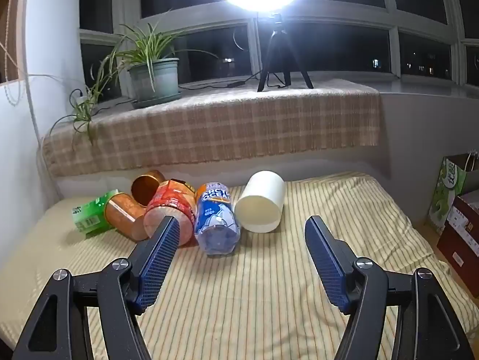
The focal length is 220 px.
Prompt: To bring the white cup @ column 260, row 205 to the copper cup @ column 144, row 187, should the robot move it toward the left or the right side of the image?
A) left B) right
Response: A

Prompt: In terms of width, is the white cup @ column 260, row 205 larger than 0.1 m?
A) Yes B) No
Response: B

